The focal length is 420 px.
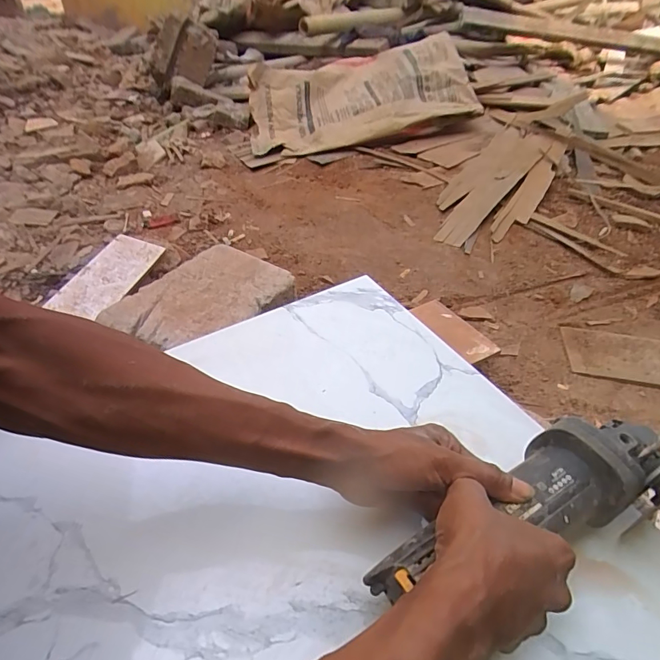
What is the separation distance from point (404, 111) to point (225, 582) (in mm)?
1216

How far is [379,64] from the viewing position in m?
1.268

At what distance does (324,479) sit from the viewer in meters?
0.316

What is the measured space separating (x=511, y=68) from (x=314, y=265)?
1263 millimetres

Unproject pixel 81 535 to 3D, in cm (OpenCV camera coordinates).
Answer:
(-20.8, 17.2, 35.0)

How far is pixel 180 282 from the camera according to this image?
2.163 ft

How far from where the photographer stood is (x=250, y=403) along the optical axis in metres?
0.301

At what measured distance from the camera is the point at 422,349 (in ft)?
1.650

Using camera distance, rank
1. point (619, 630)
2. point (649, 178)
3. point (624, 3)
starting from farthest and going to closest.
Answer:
point (624, 3)
point (649, 178)
point (619, 630)

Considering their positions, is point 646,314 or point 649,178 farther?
point 649,178

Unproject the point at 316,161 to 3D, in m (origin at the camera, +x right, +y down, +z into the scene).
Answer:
(-0.036, -0.445, 1.121)

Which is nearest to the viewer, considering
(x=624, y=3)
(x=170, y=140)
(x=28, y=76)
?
(x=170, y=140)

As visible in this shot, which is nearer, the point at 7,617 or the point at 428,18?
the point at 7,617

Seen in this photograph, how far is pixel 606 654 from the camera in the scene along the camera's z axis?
29.3cm

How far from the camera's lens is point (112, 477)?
0.384m

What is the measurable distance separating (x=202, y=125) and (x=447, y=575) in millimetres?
1458

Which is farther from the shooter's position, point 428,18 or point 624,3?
point 624,3

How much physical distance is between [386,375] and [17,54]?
1.904m

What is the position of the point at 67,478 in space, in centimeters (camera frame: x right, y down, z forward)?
(-24.1, 13.7, 38.4)

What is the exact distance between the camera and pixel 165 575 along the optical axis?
0.328m

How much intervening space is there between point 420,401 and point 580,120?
4.196 ft

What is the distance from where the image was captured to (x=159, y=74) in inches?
55.75

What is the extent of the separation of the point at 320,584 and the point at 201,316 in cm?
38.9
